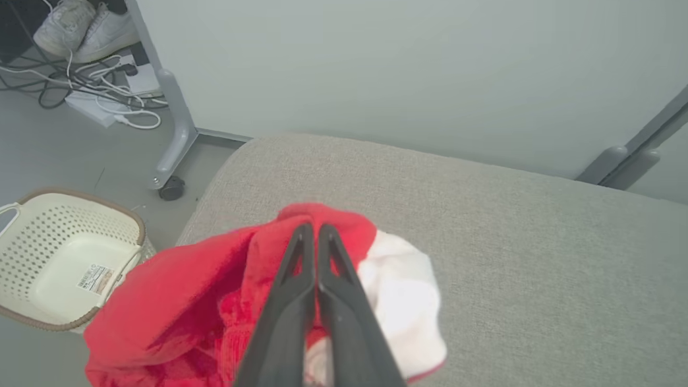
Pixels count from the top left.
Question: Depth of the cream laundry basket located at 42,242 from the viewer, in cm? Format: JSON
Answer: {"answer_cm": 61.9}

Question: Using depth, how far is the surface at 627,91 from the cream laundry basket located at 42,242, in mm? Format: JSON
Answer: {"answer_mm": 1133}

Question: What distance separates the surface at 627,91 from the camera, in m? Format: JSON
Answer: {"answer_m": 0.541}

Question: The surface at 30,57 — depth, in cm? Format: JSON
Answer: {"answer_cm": 101.1}

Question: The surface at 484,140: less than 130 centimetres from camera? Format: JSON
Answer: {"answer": true}

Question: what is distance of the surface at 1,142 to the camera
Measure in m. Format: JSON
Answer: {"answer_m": 0.825}

